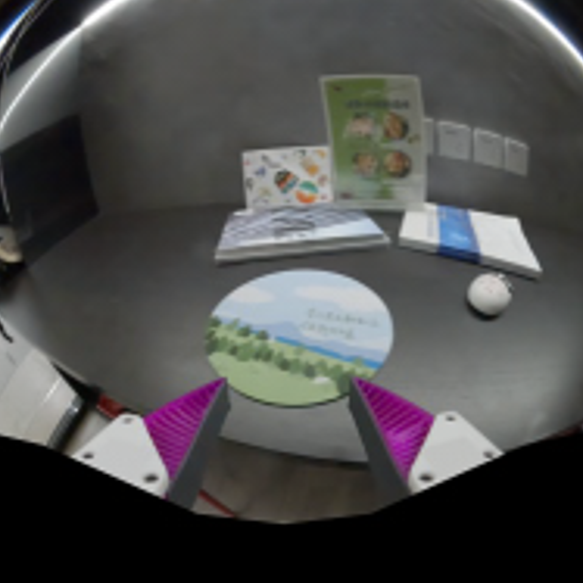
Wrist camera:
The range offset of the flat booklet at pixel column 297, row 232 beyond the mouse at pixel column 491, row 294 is 0.222 meters.
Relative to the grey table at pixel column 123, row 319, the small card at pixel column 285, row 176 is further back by 0.278 meters.
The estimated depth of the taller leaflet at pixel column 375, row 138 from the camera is 0.491 meters.
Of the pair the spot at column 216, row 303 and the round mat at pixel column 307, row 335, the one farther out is the spot at column 216, row 303.
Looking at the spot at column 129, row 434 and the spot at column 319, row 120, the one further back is the spot at column 319, row 120.
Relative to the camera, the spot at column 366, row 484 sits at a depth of 0.932 meters.
